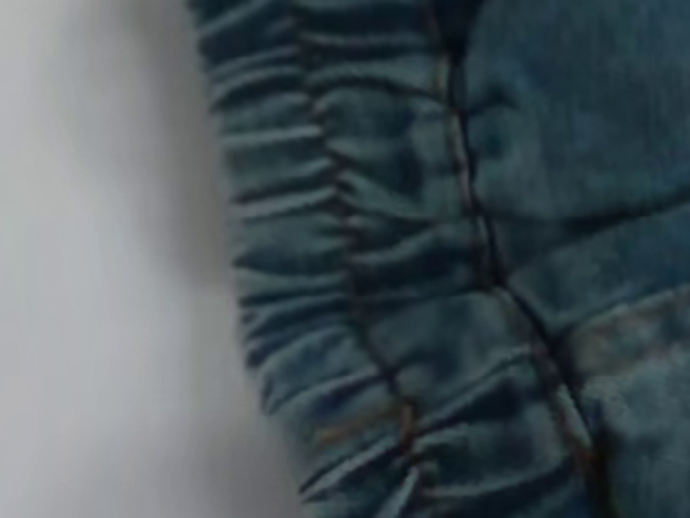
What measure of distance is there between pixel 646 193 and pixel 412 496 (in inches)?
2.67

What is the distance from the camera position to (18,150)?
27.4 centimetres

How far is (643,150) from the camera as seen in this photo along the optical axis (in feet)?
0.891

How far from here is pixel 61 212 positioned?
0.272 metres

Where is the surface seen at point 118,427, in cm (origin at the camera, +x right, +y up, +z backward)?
(-3.9, -2.9, -26.2)

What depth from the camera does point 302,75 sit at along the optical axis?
27.2cm

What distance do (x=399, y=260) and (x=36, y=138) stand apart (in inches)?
2.77

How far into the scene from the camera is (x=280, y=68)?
0.273 meters

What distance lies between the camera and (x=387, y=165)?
0.269 m

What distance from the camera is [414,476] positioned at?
0.836 feet

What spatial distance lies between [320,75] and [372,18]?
0.58 inches

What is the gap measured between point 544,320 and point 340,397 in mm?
37

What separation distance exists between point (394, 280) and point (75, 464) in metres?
0.063

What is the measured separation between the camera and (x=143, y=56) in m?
0.280

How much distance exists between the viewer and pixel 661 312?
0.258 m

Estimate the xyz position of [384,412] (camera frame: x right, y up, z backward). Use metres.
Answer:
(0.007, -0.026, -0.258)

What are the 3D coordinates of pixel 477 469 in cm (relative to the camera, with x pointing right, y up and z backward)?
(2.2, -3.5, -25.5)

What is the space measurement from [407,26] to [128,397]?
0.275 feet
